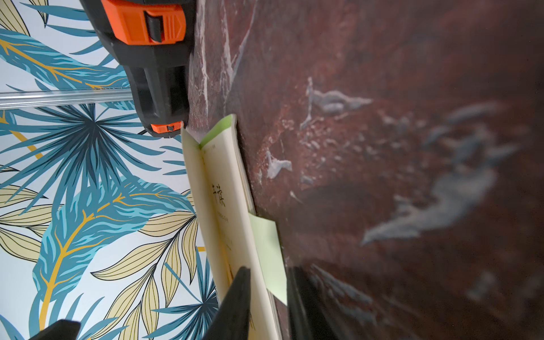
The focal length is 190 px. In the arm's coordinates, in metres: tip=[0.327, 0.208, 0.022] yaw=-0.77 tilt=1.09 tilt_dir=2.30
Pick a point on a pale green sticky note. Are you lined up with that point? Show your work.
Pale green sticky note: at (265, 233)
Going straight down, the gripper lands at: (290, 265)
Gap right in the image ≈ -0.023 m
Gap up in the image ≈ 0.004 m
Image right, in the arm's axes = (cos(yaw), sin(yaw)) = (cos(-0.77), sin(-0.77)) = (0.718, -0.696)
Image up, in the arm's axes = (-sin(yaw), cos(yaw)) = (0.696, 0.718)
Move = gap right · image right + gap up · image up = -0.023 · (0.718, -0.696) + 0.004 · (0.696, 0.718) = (-0.014, 0.019) m
New position = tip + move = (0.327, 0.208) + (-0.014, 0.019) = (0.313, 0.227) m
Length of the move = √((-0.014)² + 0.019²) = 0.024 m
Lined up (within 0.02 m)? 0.024 ≥ 0.02, so no
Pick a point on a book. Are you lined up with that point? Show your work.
Book: at (229, 178)
Going straight down, the gripper lands at: (290, 265)
Gap right in the image ≈ -0.062 m
Gap up in the image ≈ 0.024 m
Image right, in the arm's axes = (cos(yaw), sin(yaw)) = (cos(-0.77), sin(-0.77)) = (0.718, -0.696)
Image up, in the arm's axes = (-sin(yaw), cos(yaw)) = (0.696, 0.718)
Move = gap right · image right + gap up · image up = -0.062 · (0.718, -0.696) + 0.024 · (0.696, 0.718) = (-0.028, 0.060) m
New position = tip + move = (0.327, 0.208) + (-0.028, 0.060) = (0.299, 0.268) m
Length of the move = √((-0.028)² + 0.060²) = 0.066 m
Lined up (within 0.02 m)? 0.066 ≥ 0.02, so no
